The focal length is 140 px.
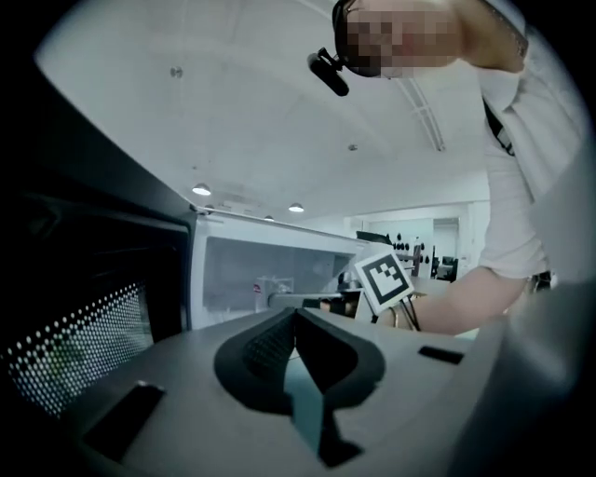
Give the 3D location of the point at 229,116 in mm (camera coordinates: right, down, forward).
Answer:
(-1536, -2716, 2398)

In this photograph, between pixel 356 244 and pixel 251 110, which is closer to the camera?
pixel 356 244

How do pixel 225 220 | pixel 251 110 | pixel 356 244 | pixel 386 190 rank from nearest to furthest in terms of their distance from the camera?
pixel 225 220
pixel 356 244
pixel 251 110
pixel 386 190

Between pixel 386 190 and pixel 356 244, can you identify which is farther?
pixel 386 190

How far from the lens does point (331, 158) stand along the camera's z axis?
150.06 inches

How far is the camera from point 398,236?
4.877 meters

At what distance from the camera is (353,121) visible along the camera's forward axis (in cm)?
239.0

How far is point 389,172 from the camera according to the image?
10.974 ft

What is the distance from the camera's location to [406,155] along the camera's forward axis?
9.623 ft

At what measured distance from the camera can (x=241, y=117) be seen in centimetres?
247.3

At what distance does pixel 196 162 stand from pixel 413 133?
6.222 meters

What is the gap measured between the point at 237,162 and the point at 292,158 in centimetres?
182.0

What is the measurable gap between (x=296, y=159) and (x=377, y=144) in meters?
2.340

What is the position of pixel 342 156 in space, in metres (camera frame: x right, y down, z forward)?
(1.282, -2.337, 3.653)

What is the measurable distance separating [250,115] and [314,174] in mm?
2836

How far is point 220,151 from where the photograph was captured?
3.502m

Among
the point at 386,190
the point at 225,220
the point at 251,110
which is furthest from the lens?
the point at 386,190

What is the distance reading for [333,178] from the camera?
4841mm

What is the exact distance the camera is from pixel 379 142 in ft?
9.163

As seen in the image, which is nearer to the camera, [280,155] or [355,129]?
[355,129]

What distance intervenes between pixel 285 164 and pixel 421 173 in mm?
3925

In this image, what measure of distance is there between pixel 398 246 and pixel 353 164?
3549 millimetres

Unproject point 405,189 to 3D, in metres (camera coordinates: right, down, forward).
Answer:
(2.788, -1.245, 3.025)
